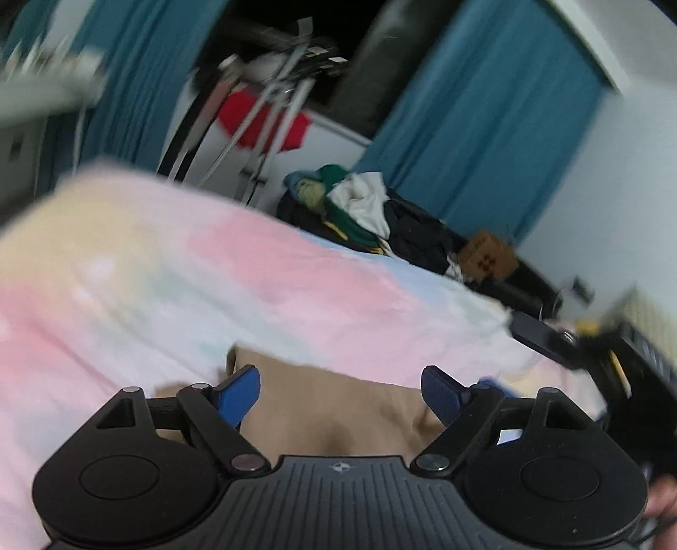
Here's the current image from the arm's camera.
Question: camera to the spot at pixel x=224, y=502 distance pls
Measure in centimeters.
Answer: 4.8

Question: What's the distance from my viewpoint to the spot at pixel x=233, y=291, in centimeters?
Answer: 32.6

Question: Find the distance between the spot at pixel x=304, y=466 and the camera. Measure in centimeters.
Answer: 6.0

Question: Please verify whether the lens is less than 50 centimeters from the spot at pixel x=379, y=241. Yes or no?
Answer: No

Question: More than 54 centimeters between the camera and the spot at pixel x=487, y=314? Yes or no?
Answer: Yes

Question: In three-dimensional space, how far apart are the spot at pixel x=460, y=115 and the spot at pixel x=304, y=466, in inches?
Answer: 70.4

